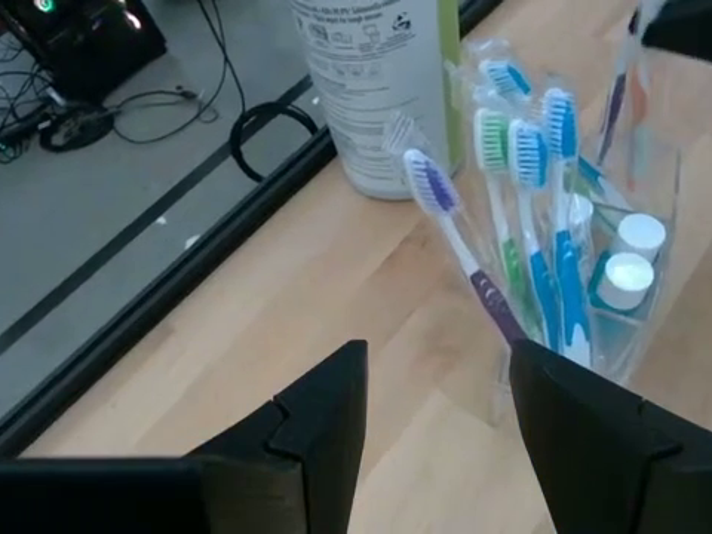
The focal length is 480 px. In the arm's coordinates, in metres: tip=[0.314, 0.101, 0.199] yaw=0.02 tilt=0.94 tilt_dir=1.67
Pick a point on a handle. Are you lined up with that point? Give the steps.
Handle: at (488, 294)
Where the gripper would land if it went straight down: (453, 498)
Gap right in the picture ≈ 0.023 m
Gap up in the picture ≈ 0.074 m
Picture right, in the arm's axes = (cos(yaw), sin(yaw)) = (cos(0.02), sin(0.02)) = (1.000, 0.020)
Picture up, in the arm's axes = (-sin(yaw), cos(yaw)) = (-0.020, 1.000)
Move = gap right × picture right + gap up × picture up = 0.023 × (1.000, 0.020) + 0.074 × (-0.020, 1.000) = (0.022, 0.074) m
Target = tip + move = (0.314, 0.101) + (0.022, 0.074) = (0.336, 0.175) m
Distance to move = √(0.022² + 0.074²) = 0.077 m
Lined up (within 0.02 m)? 0.077 ≥ 0.02, so no
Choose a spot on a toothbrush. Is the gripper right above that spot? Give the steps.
Toothbrush: at (433, 187)
Where the gripper would land if it went straight down: (453, 498)
Gap right in the picture ≈ 0.002 m
Gap up in the picture ≈ 0.093 m
Picture right, in the arm's axes = (cos(yaw), sin(yaw)) = (cos(0.02), sin(0.02)) = (1.000, 0.020)
Picture up, in the arm's axes = (-sin(yaw), cos(yaw)) = (-0.020, 1.000)
Move = gap right × picture right + gap up × picture up = 0.002 × (1.000, 0.020) + 0.093 × (-0.020, 1.000) = (0.000, 0.093) m
Target = tip + move = (0.314, 0.101) + (0.000, 0.093) = (0.314, 0.194) m
Distance to move = √(0.000² + 0.093²) = 0.093 m
Lined up (within 0.02 m)? 0.093 ≥ 0.02, so no
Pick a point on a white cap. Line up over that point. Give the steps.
White cap: at (628, 281)
Where the gripper would land if it went straight down: (453, 498)
Gap right in the picture ≈ 0.092 m
Gap up in the picture ≈ 0.079 m
Picture right, in the arm's axes = (cos(yaw), sin(yaw)) = (cos(0.02), sin(0.02)) = (1.000, 0.020)
Picture up, in the arm's axes = (-sin(yaw), cos(yaw)) = (-0.020, 1.000)
Move = gap right × picture right + gap up × picture up = 0.092 × (1.000, 0.020) + 0.079 × (-0.020, 1.000) = (0.090, 0.081) m
Target = tip + move = (0.314, 0.101) + (0.090, 0.081) = (0.404, 0.182) m
Distance to move = √(0.090² + 0.081²) = 0.121 m
Lined up before the move (within 0.02 m)? 0.121 ≥ 0.02, so no
